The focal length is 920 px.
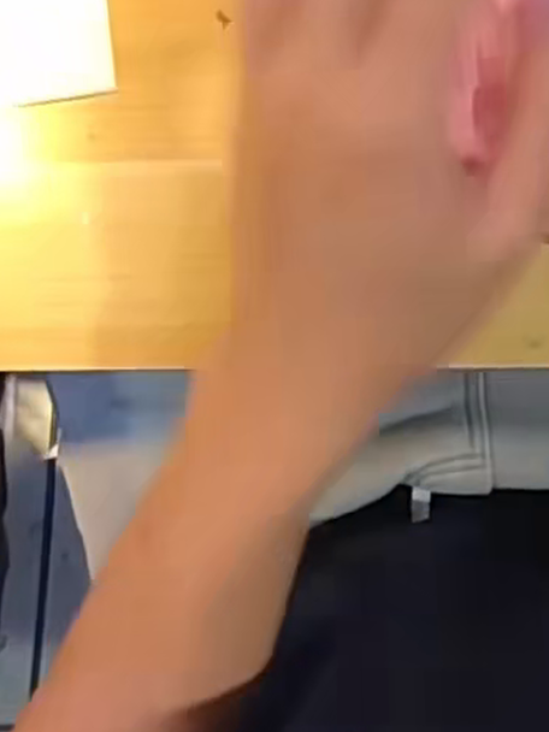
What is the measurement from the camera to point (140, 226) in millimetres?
403

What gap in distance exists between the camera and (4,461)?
1.15 metres

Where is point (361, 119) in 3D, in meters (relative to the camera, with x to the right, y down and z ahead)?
(0.020, -0.057, 0.209)

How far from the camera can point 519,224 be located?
0.22 meters

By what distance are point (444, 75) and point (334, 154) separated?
0.03m

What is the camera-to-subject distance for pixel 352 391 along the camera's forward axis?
0.24m

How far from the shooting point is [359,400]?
245 mm

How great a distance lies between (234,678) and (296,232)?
16.4 centimetres

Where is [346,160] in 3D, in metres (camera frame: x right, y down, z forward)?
(0.017, -0.048, 0.213)

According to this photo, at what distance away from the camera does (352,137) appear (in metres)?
0.21

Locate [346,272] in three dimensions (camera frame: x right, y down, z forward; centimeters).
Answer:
(1.8, -2.3, 22.6)

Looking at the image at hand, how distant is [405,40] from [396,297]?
6.2 cm

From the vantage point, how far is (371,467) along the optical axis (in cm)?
48.4

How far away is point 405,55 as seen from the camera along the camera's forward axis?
20.3 centimetres

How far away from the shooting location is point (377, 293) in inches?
8.99
